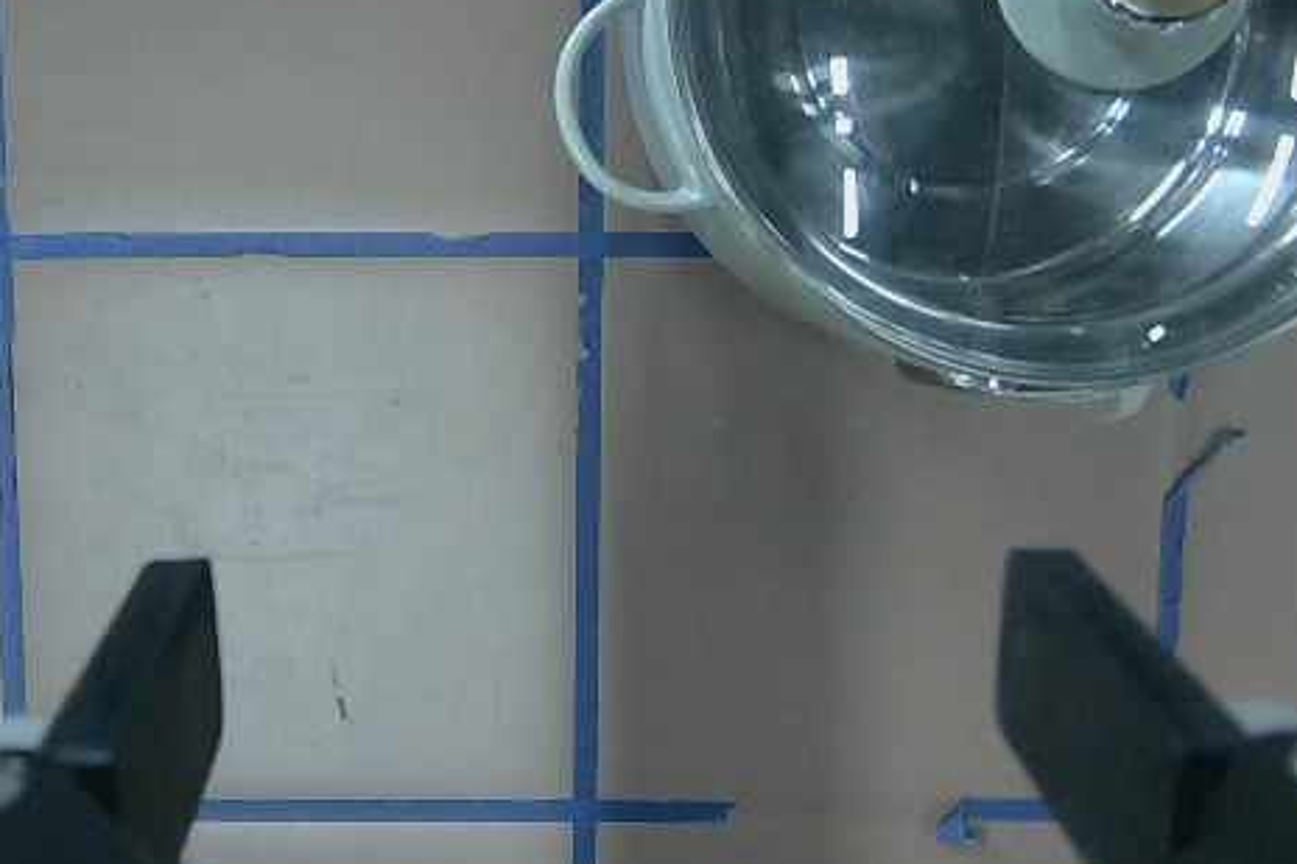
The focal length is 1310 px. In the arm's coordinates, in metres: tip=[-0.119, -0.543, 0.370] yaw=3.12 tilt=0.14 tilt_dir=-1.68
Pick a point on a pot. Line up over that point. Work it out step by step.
Pot: at (1088, 121)
Where the gripper would land: (553, 303)
Gap right in the image ≈ 0.194 m
Gap up in the image ≈ 0.068 m
Image right, in the arm's axes = (cos(yaw), sin(yaw)) = (cos(3.12), sin(3.12)) = (-1.000, 0.022)
Image up, in the arm's axes = (-sin(yaw), cos(yaw)) = (-0.022, -1.000)
Move = gap right × image right + gap up × image up = 0.194 × (-1.000, 0.022) + 0.068 × (-0.022, -1.000) = (-0.195, -0.064) m
Goal = tip + move = (-0.119, -0.543) + (-0.195, -0.064) = (-0.314, -0.607) m
Distance to move = √((-0.195)² + (-0.064)²) = 0.205 m
Lined up before the move (within 0.02 m)? 0.205 ≥ 0.02, so no
